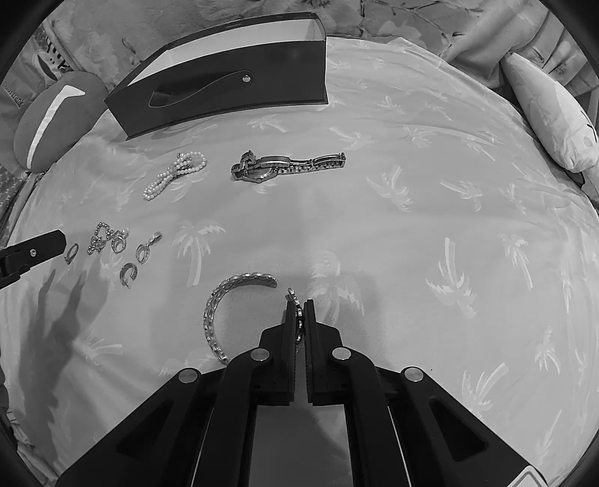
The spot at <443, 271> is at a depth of 14 cm.
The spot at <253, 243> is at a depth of 15 cm.
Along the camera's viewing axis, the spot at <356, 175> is 18 cm out.
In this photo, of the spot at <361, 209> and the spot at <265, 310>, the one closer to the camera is the spot at <265, 310>.
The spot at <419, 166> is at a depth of 19 cm.
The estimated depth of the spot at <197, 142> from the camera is 23 cm.
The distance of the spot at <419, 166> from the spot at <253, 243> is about 17 cm.
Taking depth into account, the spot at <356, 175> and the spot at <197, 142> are 18 cm apart.
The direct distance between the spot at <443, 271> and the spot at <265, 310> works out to 12 cm.
